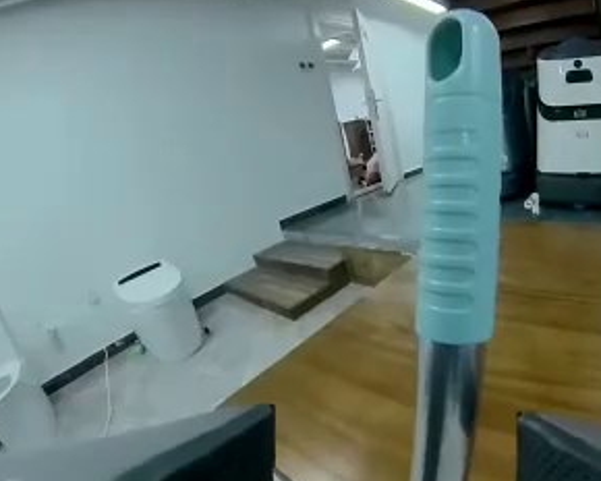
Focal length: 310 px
the teal grip near [459, 187] camera distance: 8.4cm
nearer the camera, the point at [430, 216] or the point at [548, 185]: the point at [430, 216]
larger camera distance the point at [357, 278] or the point at [401, 73]: the point at [401, 73]
camera-to-point at [581, 374] distance: 18.3cm
